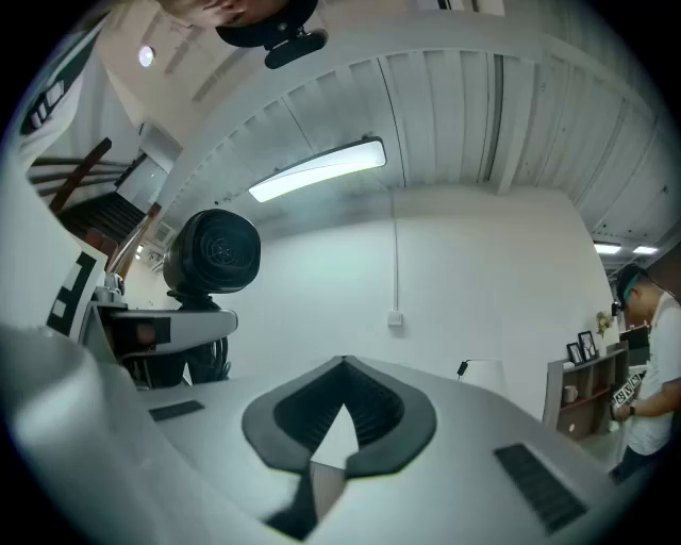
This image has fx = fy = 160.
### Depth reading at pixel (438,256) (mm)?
1017 mm

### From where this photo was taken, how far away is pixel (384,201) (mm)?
1429 mm

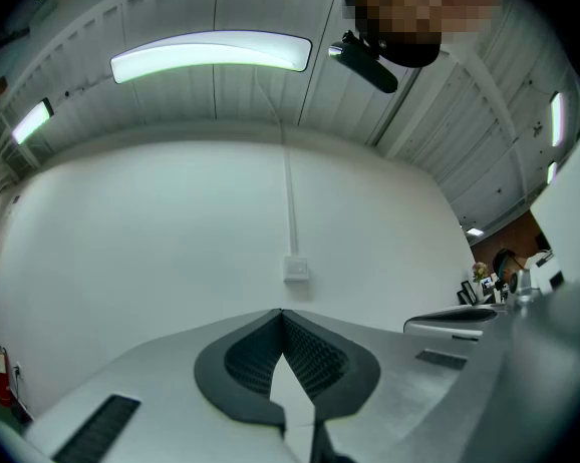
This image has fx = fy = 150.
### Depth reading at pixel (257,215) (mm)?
639 mm

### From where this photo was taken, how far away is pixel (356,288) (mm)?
574 mm

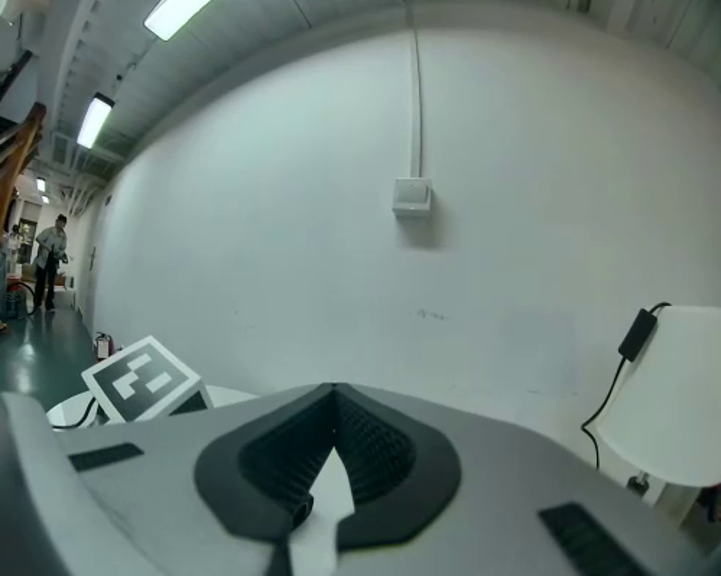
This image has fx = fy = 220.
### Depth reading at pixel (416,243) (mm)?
498 mm

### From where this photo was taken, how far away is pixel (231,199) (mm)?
701 mm

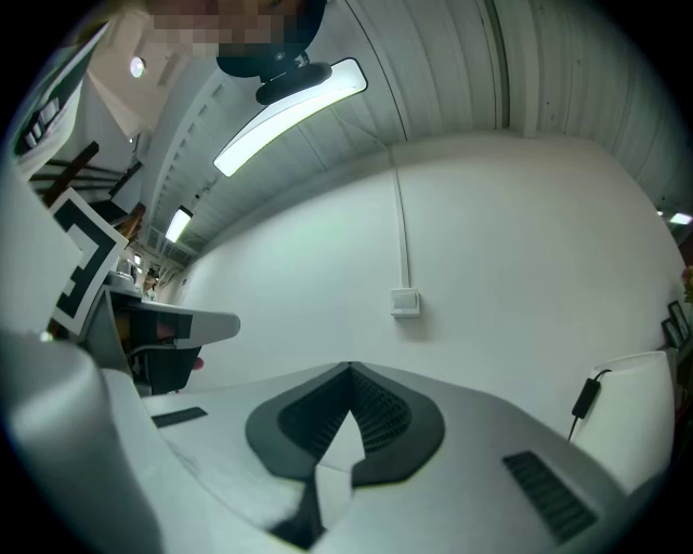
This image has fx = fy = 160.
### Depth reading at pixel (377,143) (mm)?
1067 mm

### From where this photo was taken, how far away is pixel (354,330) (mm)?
540 mm

